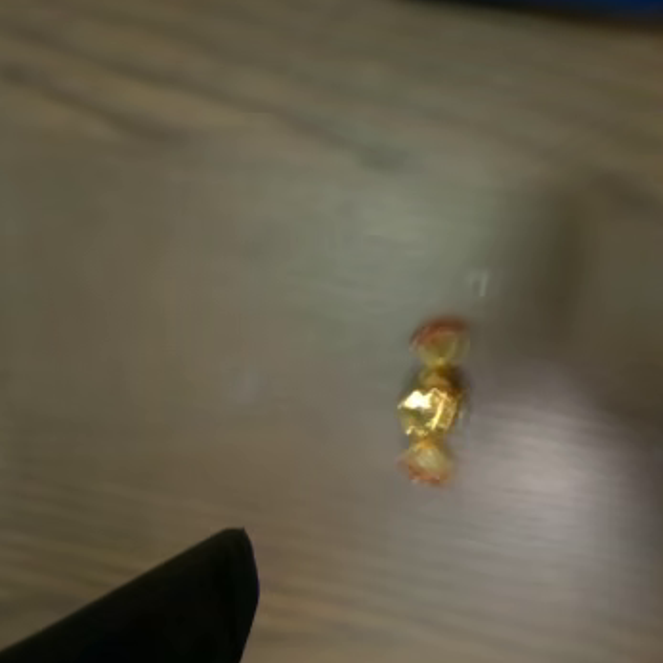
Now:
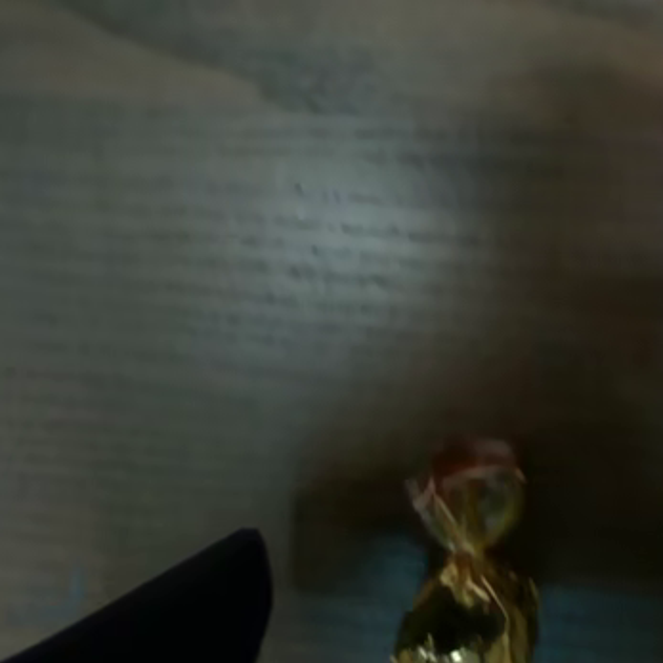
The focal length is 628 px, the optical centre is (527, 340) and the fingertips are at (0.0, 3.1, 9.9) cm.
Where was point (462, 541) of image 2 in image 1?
[433, 360]
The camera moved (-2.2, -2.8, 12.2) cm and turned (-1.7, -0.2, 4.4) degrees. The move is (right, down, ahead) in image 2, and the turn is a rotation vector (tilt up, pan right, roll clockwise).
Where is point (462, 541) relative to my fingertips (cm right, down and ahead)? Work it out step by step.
In image 1: (433, 360)
Lens distortion: small
With the camera's turn undone = (433, 360) rotated by (1.7, 0.2, -4.4) degrees = (436, 348)
Disparity in y = 348 - 541 = -193 px
Pixels from centre = 348 - 340 = 8 px
Depth = (focal length * move down - pixels from centre * move ahead) / disparity = (628 * (-2.8) - 8 * 12.2) / (-193) = (-1758.4 - 97.6) / (-193) = -1856 / (-193) = 9.6 cm
Right of the camera = (x - centre x) * depth / focal length = (462 - 527) * 9.6 / 628 = -1.0 cm
Down from the camera = (y - centre y) * depth / focal length = (541 - 340) * 9.6 / 628 = 3.1 cm
From the fingertips = (right, down, depth) - fingertips = (-1.0, 3.1, 9.6) - (0.0, 3.1, 9.9) = (-1.0, 0.0, -0.3) cm
Between the fingers? yes
